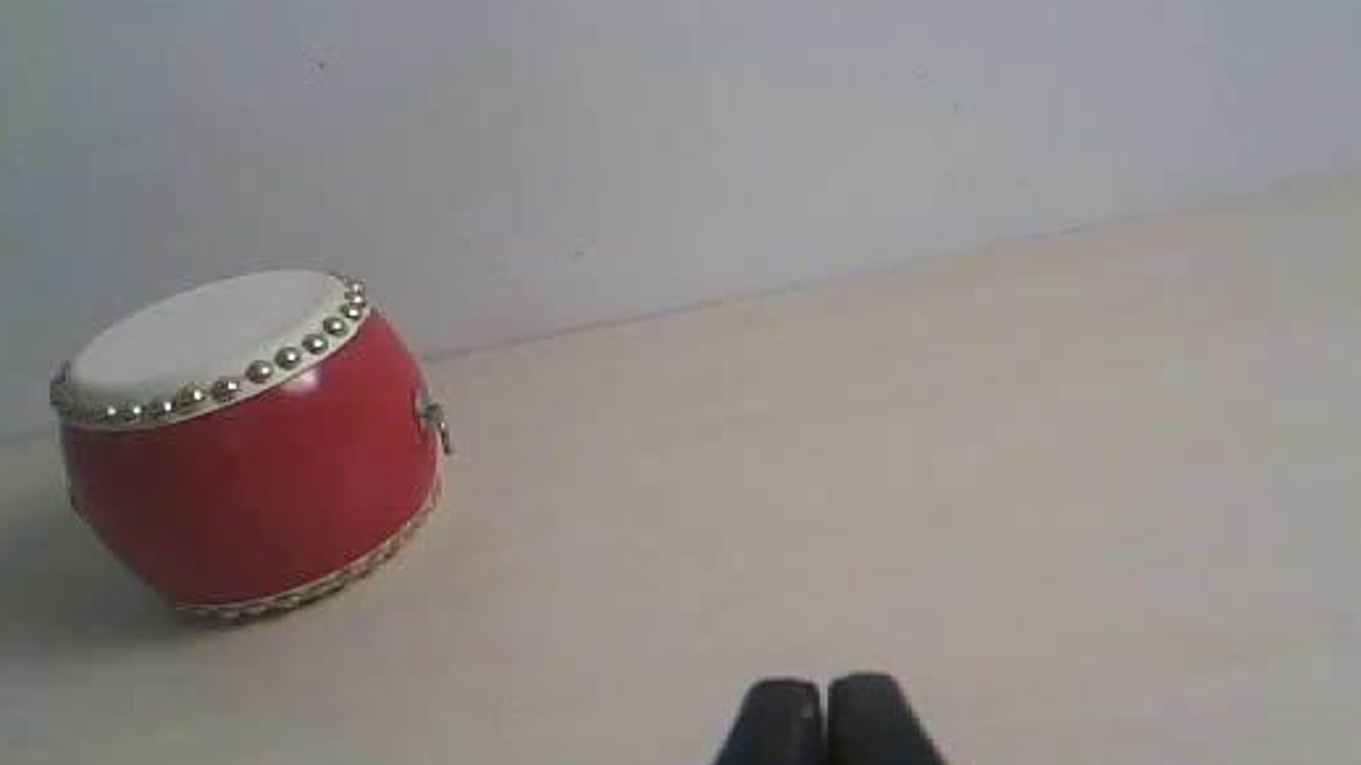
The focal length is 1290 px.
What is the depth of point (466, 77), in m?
0.638
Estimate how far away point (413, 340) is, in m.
0.710
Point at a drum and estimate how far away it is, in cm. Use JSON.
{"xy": [248, 427], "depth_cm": 47.6}
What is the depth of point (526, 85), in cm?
64.1
